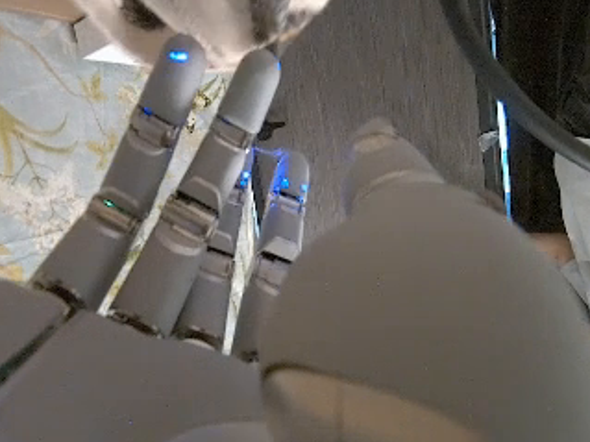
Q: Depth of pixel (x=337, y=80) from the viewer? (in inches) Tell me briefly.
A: Close to 69.2 inches.
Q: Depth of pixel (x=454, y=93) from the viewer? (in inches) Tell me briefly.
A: Close to 63.4 inches.
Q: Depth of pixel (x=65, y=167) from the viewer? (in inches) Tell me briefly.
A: Close to 19.9 inches.
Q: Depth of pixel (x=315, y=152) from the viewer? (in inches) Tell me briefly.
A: Close to 73.2 inches.
